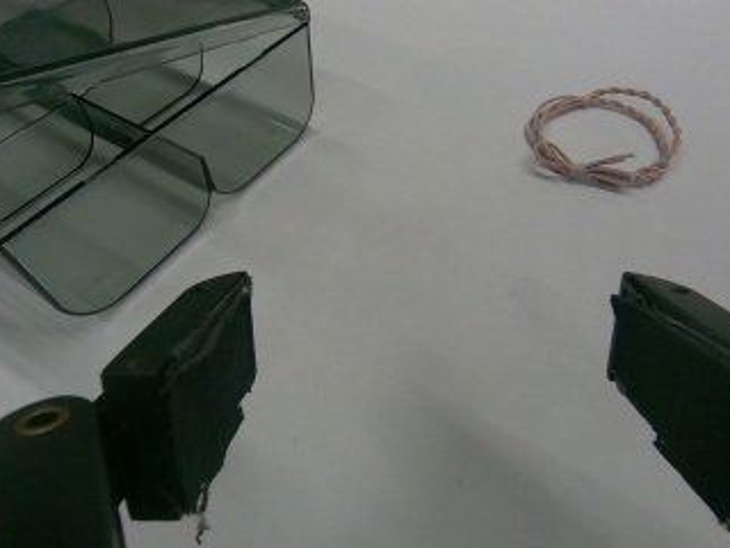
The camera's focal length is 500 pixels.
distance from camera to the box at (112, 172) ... 136 mm
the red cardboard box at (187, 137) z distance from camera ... Not found
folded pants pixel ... No folded pants visible
